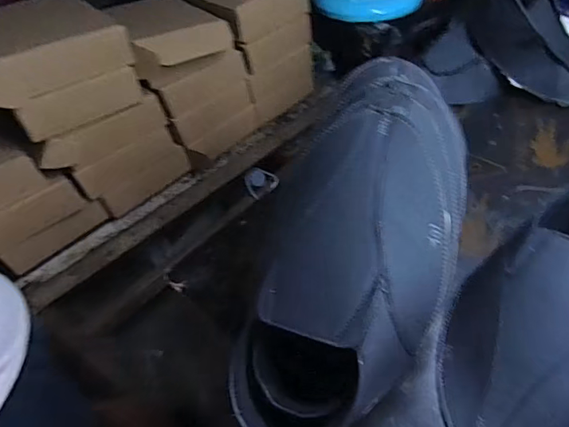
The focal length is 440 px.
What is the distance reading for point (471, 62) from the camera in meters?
0.669

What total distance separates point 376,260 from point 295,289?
0.074 metres

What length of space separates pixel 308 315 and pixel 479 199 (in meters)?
0.315

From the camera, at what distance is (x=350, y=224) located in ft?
1.266

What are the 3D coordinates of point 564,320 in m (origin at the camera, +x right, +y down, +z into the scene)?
(0.261, 0.100, 0.381)

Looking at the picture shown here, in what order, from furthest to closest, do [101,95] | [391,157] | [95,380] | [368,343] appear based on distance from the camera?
[95,380] → [101,95] → [391,157] → [368,343]

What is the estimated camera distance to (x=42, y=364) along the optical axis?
44.95 inches

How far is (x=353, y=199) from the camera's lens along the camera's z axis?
0.394 metres

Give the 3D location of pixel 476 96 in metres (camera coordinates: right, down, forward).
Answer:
(0.308, -0.187, 0.669)

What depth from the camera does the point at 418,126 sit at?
40.4cm

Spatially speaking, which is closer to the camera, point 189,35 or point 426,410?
point 426,410

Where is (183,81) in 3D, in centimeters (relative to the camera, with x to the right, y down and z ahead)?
(-20.2, -27.4, 96.1)

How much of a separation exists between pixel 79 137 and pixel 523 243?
2.647 feet

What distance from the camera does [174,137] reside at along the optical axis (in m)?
1.028

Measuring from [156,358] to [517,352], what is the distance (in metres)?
1.105

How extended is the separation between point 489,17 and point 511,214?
1.049 ft

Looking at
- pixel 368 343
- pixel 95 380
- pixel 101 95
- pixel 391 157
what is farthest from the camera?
pixel 95 380

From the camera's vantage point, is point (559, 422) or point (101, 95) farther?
point (101, 95)

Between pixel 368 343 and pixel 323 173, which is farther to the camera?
pixel 323 173

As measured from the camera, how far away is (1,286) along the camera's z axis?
571mm

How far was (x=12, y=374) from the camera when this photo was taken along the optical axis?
55.6 centimetres

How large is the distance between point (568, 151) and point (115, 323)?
1.153 m

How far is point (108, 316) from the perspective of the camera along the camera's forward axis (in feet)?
4.137
